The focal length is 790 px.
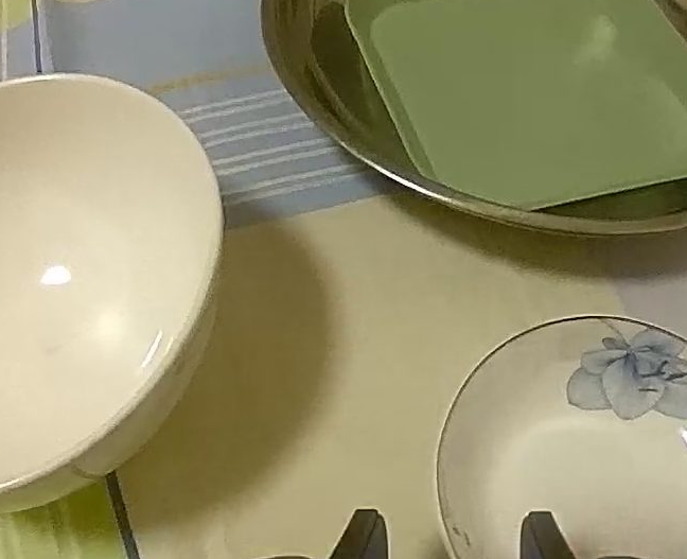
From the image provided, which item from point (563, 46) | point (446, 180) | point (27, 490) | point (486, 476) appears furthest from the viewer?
point (563, 46)

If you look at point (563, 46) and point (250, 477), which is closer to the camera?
point (250, 477)

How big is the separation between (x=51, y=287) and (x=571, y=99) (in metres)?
0.205

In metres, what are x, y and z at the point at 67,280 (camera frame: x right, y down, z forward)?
(-0.082, -0.001, 0.225)

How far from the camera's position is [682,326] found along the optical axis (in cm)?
24.7

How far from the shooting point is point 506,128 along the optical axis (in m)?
0.288

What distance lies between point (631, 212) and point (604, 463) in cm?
8.3

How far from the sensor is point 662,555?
203 mm

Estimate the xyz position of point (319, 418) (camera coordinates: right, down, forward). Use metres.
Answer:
(-0.007, 0.040, 0.228)

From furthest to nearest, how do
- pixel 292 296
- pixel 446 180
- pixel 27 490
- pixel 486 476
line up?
pixel 446 180, pixel 292 296, pixel 486 476, pixel 27 490

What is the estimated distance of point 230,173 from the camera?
276 millimetres

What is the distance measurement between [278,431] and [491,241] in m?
0.096

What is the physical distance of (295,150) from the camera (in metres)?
0.282

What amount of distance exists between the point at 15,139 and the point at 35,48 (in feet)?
0.385

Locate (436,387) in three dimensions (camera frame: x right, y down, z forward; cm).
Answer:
(2.7, 3.2, 23.4)

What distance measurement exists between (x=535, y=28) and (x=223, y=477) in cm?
22.5

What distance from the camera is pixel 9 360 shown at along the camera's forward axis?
21.9 centimetres

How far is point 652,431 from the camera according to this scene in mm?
225

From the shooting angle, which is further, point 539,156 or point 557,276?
point 539,156

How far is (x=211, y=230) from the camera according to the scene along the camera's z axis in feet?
0.606

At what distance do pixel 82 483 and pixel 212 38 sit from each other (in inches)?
7.97

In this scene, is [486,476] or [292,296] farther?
[292,296]

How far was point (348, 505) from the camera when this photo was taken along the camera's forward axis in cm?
21.4
